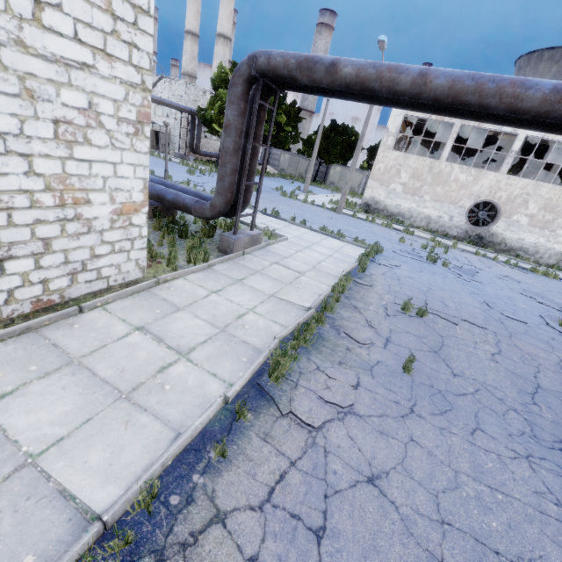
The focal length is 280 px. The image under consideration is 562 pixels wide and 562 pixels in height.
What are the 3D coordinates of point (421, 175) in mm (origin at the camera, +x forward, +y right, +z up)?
(22484, 11207, 8467)

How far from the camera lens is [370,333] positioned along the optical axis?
6387 mm

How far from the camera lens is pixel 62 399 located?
133 inches

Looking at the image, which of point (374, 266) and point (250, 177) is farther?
point (374, 266)

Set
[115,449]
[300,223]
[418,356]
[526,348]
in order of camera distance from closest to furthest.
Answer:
1. [115,449]
2. [418,356]
3. [526,348]
4. [300,223]

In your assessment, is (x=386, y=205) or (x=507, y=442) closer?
(x=507, y=442)

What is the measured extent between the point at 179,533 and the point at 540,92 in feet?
26.5

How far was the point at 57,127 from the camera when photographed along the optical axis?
13.1 feet

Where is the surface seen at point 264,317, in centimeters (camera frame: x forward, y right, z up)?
(604, -35, -78)

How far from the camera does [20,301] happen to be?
4410 mm

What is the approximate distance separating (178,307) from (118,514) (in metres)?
3.57

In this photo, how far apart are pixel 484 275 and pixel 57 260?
16.9 m

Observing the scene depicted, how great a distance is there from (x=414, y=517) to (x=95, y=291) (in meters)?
6.12

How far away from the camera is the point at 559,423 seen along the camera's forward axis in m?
5.05

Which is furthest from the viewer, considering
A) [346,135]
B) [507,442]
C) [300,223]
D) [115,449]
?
[346,135]

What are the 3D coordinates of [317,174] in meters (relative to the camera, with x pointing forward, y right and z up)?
(44.44, 5.76, 16.87)

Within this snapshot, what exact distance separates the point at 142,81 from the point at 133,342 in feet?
14.4

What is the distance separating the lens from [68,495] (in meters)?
2.57

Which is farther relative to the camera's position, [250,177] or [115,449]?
[250,177]

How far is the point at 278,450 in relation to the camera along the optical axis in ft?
11.2

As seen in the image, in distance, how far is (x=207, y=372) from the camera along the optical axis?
427cm

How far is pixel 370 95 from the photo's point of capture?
22.6ft

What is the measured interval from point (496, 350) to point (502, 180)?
63.3ft
